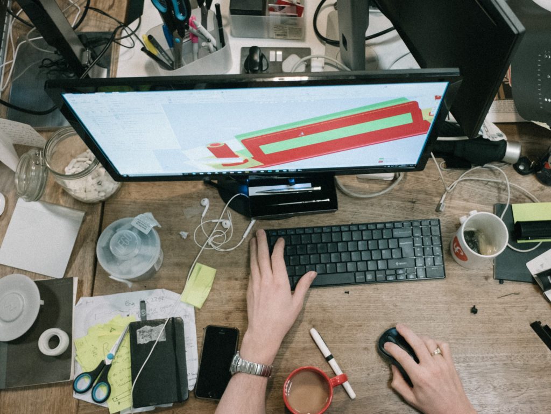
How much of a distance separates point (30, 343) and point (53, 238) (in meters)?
0.22

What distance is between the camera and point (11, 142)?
2.95 feet

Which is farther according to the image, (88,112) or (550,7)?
(550,7)

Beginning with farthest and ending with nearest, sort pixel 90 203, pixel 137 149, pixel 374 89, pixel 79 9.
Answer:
pixel 79 9, pixel 90 203, pixel 137 149, pixel 374 89

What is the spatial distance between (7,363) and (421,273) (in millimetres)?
860

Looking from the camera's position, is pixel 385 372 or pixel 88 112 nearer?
pixel 88 112

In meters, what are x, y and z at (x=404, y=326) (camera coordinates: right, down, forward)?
(0.26, 0.24, 0.83)

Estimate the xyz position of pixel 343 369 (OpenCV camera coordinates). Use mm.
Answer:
(134, 321, 815)

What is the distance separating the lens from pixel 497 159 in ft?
3.09

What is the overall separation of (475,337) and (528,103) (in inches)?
21.0

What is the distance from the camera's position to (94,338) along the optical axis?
83cm

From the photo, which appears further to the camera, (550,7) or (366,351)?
(550,7)

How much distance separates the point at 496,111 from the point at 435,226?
1.14 feet

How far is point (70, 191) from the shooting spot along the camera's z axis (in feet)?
2.94

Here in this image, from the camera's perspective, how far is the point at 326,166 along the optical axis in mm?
826

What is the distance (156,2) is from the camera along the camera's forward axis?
0.85 metres

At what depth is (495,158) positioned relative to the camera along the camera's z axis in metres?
0.93

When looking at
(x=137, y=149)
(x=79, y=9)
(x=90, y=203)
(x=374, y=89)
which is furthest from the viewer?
(x=79, y=9)

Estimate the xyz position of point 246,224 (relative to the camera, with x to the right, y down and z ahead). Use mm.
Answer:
(-65, 39, 929)

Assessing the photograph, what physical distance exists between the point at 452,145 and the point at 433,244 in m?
0.24

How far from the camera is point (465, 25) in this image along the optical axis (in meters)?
0.73

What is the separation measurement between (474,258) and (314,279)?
0.32 m

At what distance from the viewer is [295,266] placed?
880 millimetres
